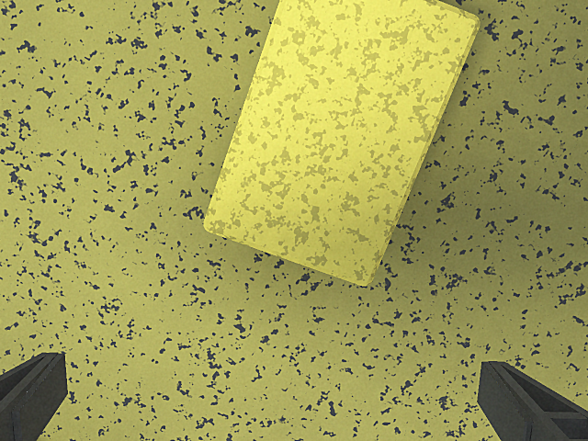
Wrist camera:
The sponge seen at <338, 129> sits 8.5 centimeters from the gripper's fingertips.
Ignoring sideways offset, the spot at pixel <503, 165> is ahead of the fingertips along the gripper's pointing direction by 10.2 centimeters.
The lateral correction needed for the spot at pixel <568, 296> is to the right.
